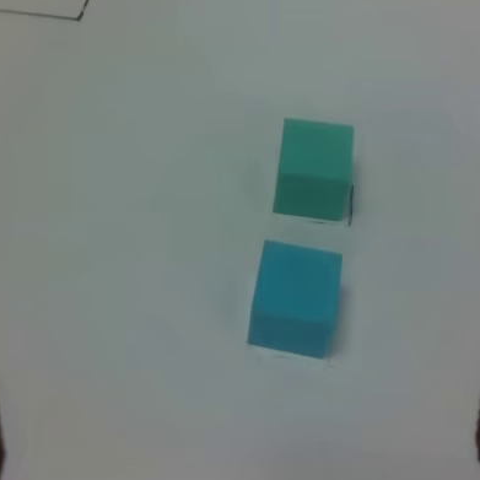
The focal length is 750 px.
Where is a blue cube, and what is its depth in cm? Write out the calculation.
Position in the image: (297, 296)
Opposite edges: (288, 352), (306, 248)
Size in the image = sqrt((306 - 288)^2 + (352 - 248)^2) = 106 px
Real size ≈ 5.3 cm
Distance = focal length * real size / size in the image = 750 * 5.3 / 106 = 37.5 cm
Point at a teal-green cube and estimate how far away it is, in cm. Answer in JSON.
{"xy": [314, 170], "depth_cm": 40.9}
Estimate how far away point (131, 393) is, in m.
0.363
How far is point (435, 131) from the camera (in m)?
0.479
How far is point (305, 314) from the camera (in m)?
0.355
